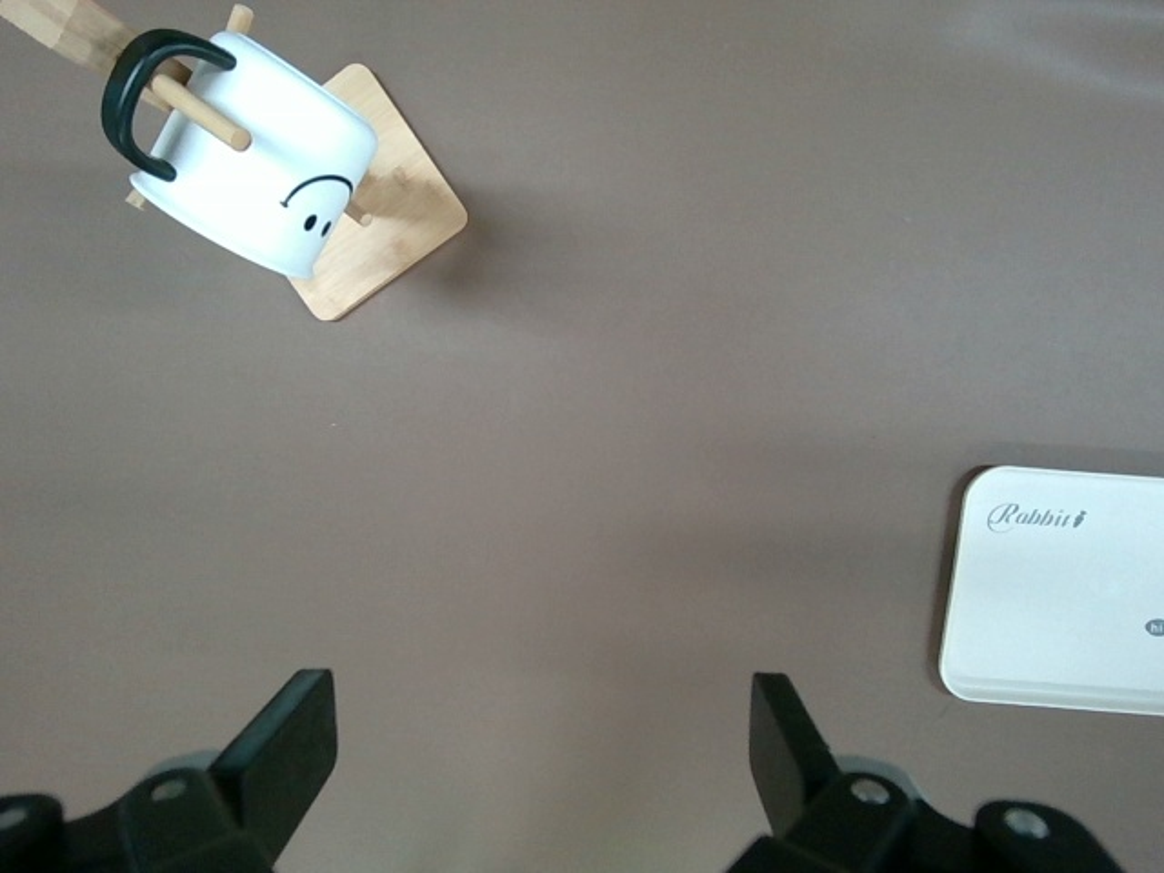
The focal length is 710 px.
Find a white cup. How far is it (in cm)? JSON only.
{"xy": [268, 200], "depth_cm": 33.7}
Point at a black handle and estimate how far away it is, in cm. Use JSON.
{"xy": [155, 46], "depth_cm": 29.1}
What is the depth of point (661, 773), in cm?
67.0
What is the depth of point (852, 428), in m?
0.63
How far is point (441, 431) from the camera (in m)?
0.63
